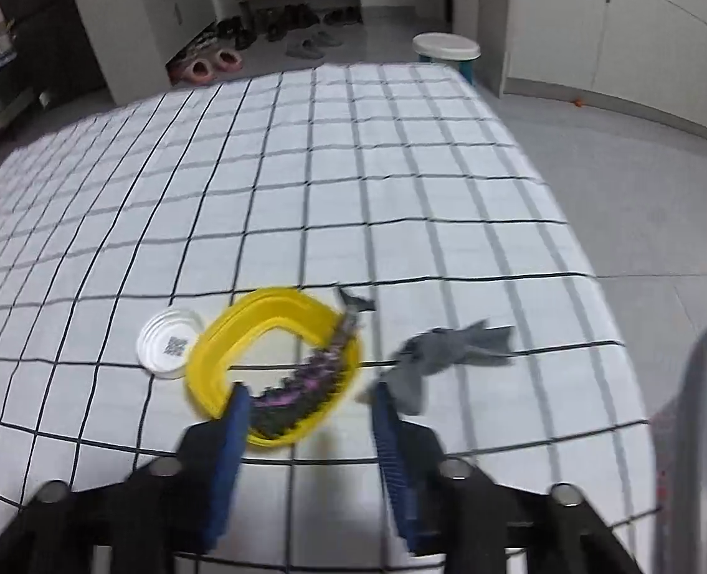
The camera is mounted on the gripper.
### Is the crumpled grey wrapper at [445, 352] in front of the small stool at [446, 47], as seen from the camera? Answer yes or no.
yes

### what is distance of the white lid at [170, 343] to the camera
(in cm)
Approximately 18.6 centimeters.

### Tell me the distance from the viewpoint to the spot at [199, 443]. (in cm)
About 8.0 centimeters.

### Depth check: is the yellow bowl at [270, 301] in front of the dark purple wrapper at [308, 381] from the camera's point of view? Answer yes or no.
no

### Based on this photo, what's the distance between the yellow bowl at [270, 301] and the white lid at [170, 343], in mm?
approx 61 millimeters

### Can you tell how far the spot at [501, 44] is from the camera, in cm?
The depth is 115.6 centimeters.

